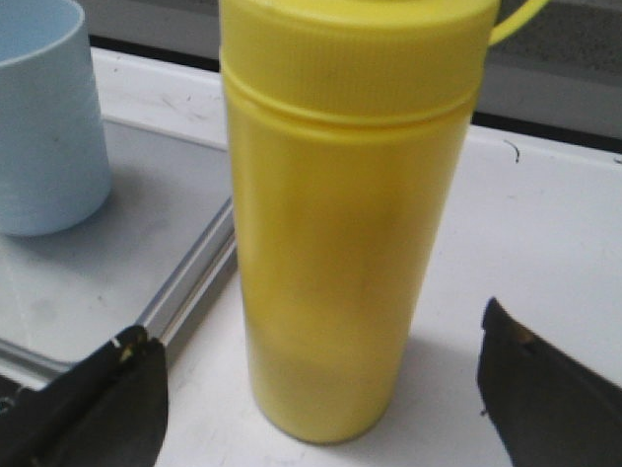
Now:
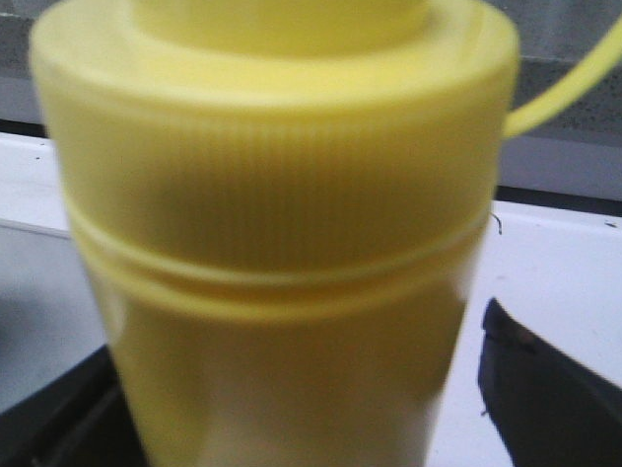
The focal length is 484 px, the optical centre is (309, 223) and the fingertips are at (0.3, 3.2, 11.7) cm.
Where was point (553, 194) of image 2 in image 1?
[575, 133]
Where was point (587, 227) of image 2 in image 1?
[596, 162]
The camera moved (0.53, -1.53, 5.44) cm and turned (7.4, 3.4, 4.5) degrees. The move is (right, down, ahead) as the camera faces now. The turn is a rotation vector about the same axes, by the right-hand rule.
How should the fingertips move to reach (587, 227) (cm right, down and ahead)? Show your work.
In image 1: (596, 162)
Lens distortion: small
With the camera's turn undone = (596, 162) rotated by (-7.4, -3.4, -4.5) degrees = (553, 205)
Parallax in x = 553 - 587 = -34 px
Pixels from centre = 553 - 309 = 244 px
Depth = (focal length · move right - pixels from centre · move ahead) / parallax = (484 · 0.53 - 244 · 5.44) / (-34) = (256.52 - 1327.36) / (-34) = -1070.84 / (-34) = 31.5 cm
Right of the camera ≈ 17.9 cm
Down from the camera ≈ 0.3 cm
From the fingertips = (right, down, depth) - fingertips = (17.9, 0.3, 31.5) - (0.3, 3.2, 11.7) = (17.6, -2.9, 19.8) cm
Is that point where the fingertips would close? no
